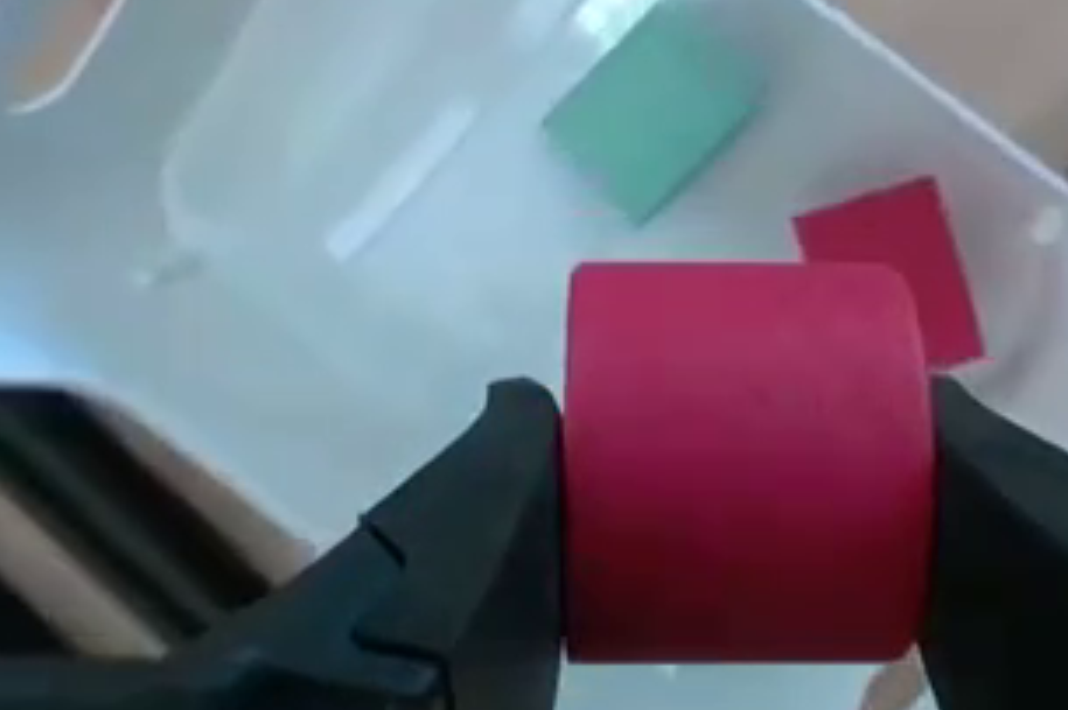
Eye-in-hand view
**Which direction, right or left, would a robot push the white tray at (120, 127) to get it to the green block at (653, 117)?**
Right

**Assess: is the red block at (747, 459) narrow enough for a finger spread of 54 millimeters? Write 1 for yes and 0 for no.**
1

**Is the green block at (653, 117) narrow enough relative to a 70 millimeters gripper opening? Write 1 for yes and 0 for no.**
1

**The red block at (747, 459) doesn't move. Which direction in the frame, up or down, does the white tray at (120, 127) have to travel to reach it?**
Down

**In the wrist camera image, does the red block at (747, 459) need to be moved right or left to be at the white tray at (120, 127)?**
Left

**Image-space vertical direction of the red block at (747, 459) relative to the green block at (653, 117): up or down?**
Down

